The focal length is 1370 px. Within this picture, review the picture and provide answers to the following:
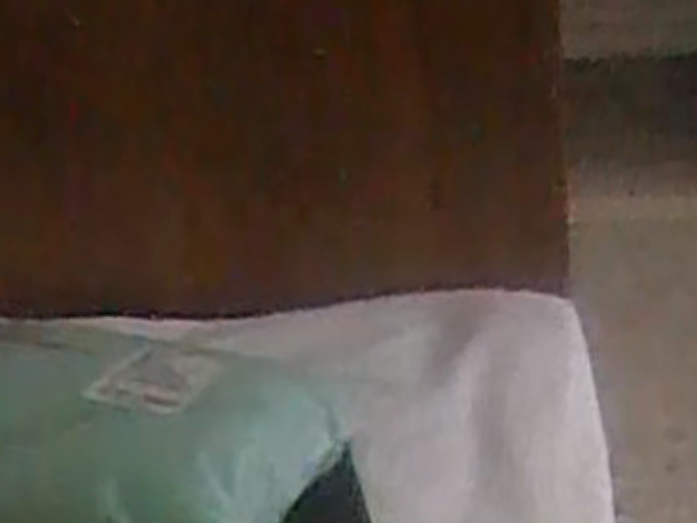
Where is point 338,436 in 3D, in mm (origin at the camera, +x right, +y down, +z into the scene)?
(-5, 78, 614)

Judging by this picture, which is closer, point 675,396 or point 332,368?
point 332,368

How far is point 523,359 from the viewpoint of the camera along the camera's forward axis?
682 millimetres

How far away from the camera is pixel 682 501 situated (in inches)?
52.54

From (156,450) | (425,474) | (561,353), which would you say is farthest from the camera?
(561,353)

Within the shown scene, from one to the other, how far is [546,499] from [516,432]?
41 millimetres

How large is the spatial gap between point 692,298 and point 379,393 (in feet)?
2.976

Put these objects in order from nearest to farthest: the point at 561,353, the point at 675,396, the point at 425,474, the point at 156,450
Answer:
the point at 156,450 → the point at 425,474 → the point at 561,353 → the point at 675,396

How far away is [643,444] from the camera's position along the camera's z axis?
1374mm

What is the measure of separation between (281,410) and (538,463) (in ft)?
0.460

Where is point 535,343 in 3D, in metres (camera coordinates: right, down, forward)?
(0.094, 0.041, 0.690)

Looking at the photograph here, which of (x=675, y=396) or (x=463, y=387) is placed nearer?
(x=463, y=387)

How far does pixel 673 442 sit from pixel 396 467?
0.828 metres

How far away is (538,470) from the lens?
635 millimetres

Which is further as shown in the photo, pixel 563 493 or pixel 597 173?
pixel 597 173

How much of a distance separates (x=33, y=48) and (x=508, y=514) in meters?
0.295

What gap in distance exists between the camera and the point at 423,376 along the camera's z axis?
2.184 feet

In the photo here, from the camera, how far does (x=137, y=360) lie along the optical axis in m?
0.602

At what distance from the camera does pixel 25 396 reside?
1.893 feet

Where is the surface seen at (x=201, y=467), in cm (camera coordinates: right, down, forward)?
(-5.8, 8.1, 54.2)

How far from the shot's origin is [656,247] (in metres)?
1.510

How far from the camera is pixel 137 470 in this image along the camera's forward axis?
0.537 meters

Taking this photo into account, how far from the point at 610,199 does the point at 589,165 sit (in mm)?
66
